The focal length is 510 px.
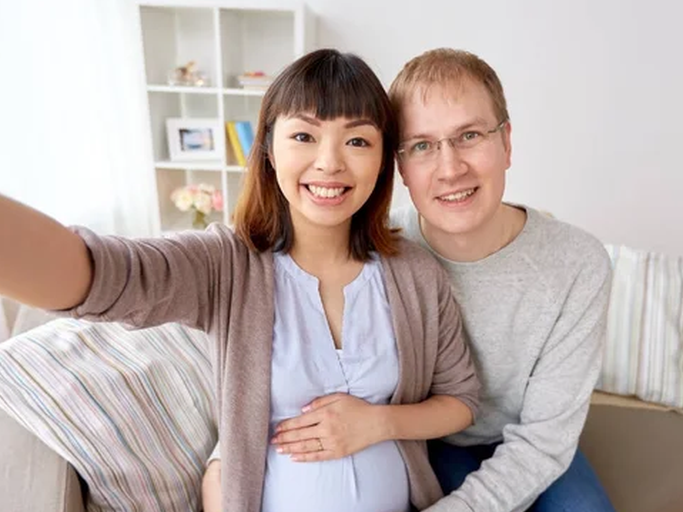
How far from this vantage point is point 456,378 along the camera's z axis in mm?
983

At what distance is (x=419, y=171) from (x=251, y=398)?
0.50 metres

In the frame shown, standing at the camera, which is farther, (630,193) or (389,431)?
(630,193)

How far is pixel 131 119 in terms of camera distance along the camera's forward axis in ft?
8.70

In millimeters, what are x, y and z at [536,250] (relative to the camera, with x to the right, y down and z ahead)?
(399, -12, 1033)

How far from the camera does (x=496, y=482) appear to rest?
3.14ft

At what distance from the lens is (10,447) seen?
2.99 feet

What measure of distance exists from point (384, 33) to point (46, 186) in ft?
6.03

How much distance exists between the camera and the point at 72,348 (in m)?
1.02

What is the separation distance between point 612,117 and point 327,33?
1692 millimetres

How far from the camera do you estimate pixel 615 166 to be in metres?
2.99

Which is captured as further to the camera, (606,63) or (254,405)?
(606,63)

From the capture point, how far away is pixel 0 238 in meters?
0.51

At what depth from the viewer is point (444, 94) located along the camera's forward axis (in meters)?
0.92

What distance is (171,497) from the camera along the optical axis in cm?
103

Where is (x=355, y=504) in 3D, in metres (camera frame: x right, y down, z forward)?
(0.02, 0.42, 0.87)

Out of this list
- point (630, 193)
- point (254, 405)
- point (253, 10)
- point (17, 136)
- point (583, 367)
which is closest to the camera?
point (254, 405)

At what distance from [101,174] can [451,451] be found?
2064 millimetres

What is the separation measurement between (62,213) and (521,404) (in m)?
2.02

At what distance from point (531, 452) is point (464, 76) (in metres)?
0.73

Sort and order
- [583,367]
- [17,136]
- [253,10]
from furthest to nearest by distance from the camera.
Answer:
[253,10] → [17,136] → [583,367]

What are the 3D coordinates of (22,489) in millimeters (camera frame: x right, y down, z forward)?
(-514, 377, 841)

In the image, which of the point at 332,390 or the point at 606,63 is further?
the point at 606,63
